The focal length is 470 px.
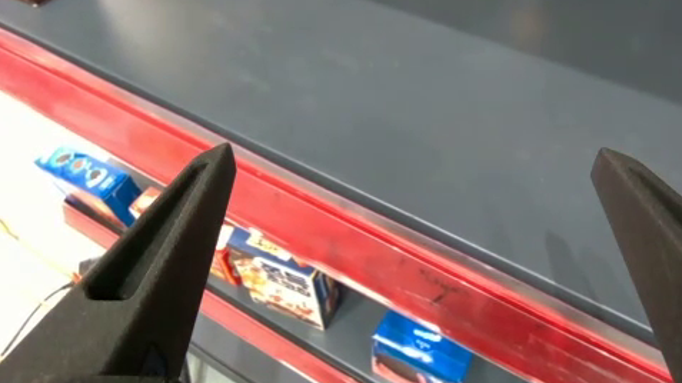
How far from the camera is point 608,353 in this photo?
0.18 metres

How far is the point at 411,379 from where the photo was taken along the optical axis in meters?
0.48

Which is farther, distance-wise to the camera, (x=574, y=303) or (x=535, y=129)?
(x=535, y=129)

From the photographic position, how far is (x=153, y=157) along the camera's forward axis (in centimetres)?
28.3

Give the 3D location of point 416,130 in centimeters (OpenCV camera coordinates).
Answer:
(3.9, -3.1, 23.5)

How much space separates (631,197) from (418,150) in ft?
0.44

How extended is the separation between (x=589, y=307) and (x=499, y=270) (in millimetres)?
38

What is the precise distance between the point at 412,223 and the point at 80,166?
543 millimetres

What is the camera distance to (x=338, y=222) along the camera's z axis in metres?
0.23

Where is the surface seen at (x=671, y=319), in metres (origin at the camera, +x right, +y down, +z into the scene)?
(0.064, 0.025, 0.086)

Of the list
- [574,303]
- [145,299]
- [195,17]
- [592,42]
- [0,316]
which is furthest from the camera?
[0,316]

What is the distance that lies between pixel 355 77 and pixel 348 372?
0.41 meters

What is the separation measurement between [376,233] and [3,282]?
4.712ft

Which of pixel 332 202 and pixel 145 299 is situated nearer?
pixel 145 299

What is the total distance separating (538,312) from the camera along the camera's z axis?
18.7cm

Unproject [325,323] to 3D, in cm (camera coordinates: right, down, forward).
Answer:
(-1.7, 15.5, 56.0)

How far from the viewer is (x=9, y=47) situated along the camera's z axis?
31.8 centimetres

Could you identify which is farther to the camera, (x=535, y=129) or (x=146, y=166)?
(x=146, y=166)

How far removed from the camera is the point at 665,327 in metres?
0.09

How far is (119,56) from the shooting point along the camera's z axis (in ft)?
0.96

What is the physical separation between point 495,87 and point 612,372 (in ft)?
0.48

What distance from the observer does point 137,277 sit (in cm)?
8.6

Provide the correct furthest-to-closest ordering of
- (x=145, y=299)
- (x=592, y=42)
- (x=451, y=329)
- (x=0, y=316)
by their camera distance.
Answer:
1. (x=0, y=316)
2. (x=592, y=42)
3. (x=451, y=329)
4. (x=145, y=299)
